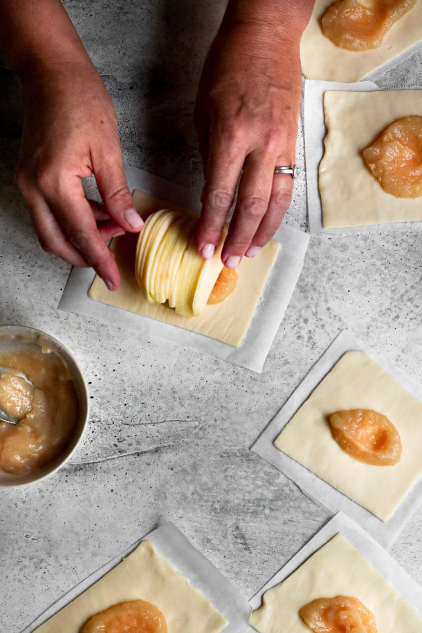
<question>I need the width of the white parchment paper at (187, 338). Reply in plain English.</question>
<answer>About 104 millimetres across.</answer>
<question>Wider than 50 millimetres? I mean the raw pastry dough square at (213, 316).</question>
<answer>yes</answer>
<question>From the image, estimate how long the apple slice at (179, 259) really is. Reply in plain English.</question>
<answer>My estimate is 58 millimetres.</answer>
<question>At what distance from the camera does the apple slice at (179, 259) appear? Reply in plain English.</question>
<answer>Approximately 530 millimetres.</answer>
